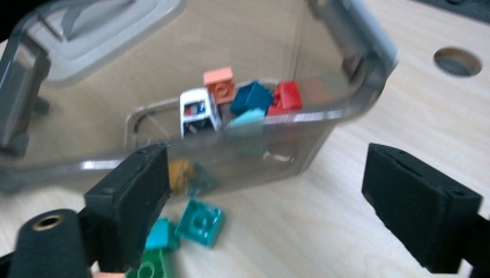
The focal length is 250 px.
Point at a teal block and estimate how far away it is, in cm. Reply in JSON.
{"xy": [201, 221], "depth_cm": 21.9}
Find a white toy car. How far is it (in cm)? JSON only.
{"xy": [199, 117], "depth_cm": 23.9}
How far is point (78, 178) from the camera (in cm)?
12.4
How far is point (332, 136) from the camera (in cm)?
26.4
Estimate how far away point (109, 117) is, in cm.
30.6
